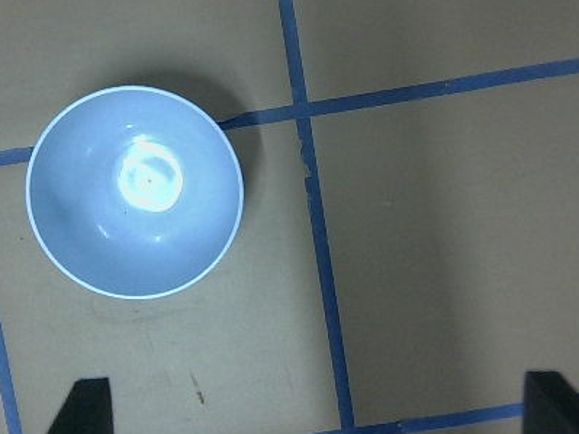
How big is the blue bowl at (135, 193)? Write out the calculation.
True size ≈ 13.7 cm
Edge pixels: (26, 192), (243, 192)
Apparent size = 243 − 26 = 217 px
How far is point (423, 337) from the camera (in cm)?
49.0
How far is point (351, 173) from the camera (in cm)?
47.9
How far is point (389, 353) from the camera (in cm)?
49.1
